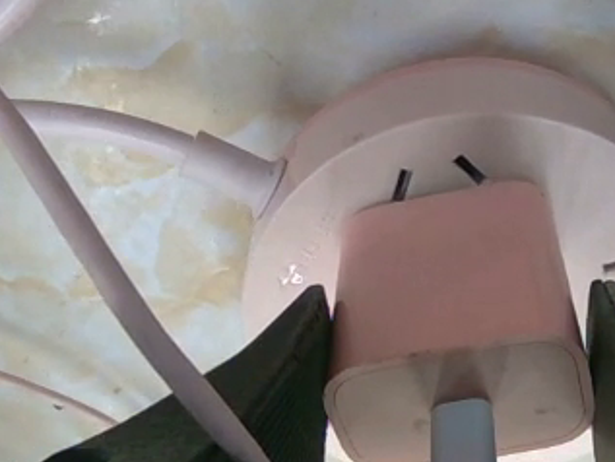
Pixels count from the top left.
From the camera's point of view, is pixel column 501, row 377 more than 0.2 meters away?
no
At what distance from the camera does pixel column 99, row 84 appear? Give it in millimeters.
About 207 millimeters from the camera.
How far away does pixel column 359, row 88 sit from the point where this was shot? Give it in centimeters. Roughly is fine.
It's about 18 centimeters away.
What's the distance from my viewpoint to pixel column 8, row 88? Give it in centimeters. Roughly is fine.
Depth: 21 centimeters.
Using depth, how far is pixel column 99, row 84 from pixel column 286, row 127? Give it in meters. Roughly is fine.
Roughly 0.04 meters.
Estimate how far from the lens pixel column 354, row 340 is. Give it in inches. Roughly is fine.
5 inches from the camera.
